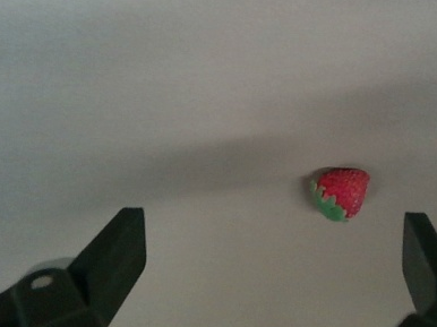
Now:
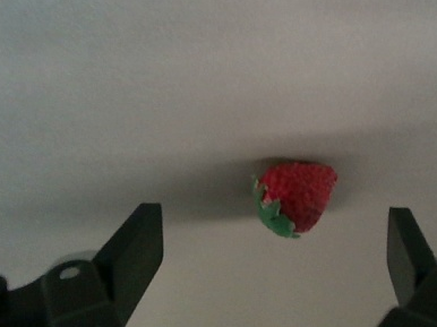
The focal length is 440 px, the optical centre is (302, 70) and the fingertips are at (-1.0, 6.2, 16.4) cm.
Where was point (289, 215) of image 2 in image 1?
[341, 205]
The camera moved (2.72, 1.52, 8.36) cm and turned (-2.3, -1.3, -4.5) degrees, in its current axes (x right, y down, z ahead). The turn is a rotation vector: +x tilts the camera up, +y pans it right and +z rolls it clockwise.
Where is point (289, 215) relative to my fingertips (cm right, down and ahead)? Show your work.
Match in image 1: (341, 205)
Lens distortion: small
With the camera's turn undone = (341, 205) rotated by (2.3, 1.3, 4.5) degrees = (341, 189)
Shift in x = 341 - 289 = 52 px
Pixels from centre = 341 - 302 = 39 px
Depth = (focal length × move right - pixels from centre × move ahead) / shift = (440 × 2.72 - 39 × 8.36) / 52 = (1196.8 - 326.04) / 52 = 870.76 / 52 = 16.7 cm
Right of the camera = (x - centre x) × depth / focal length = (289 - 302) × 16.7 / 440 = -0.5 cm
Down from the camera = (y - centre y) × depth / focal length = (215 - 70) × 16.7 / 440 = 5.5 cm
From the fingertips = (right, down, depth) - fingertips = (-0.5, 5.5, 16.7) - (-1.0, 6.2, 16.4) = (0.5, -0.7, 0.3) cm
Between the fingers? yes
